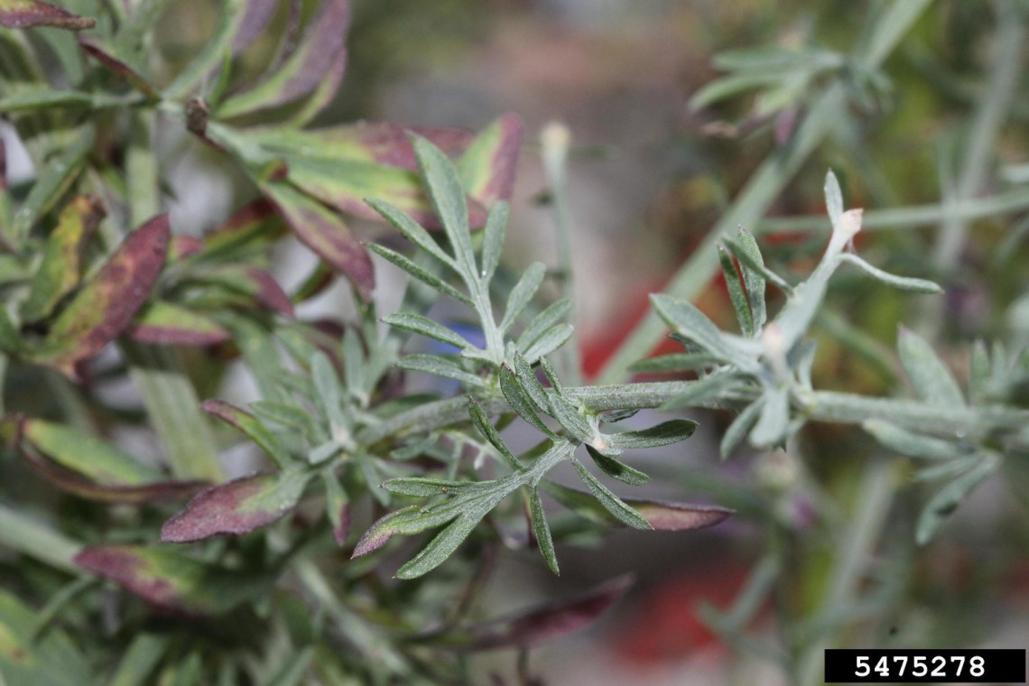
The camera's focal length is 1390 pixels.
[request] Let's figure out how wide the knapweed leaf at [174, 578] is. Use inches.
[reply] 0.3
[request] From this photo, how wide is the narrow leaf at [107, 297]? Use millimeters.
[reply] 7
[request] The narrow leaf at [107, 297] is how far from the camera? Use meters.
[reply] 0.177
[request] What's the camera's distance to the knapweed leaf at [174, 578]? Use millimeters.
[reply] 187
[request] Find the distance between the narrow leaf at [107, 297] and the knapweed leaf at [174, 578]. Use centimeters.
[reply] 3.9
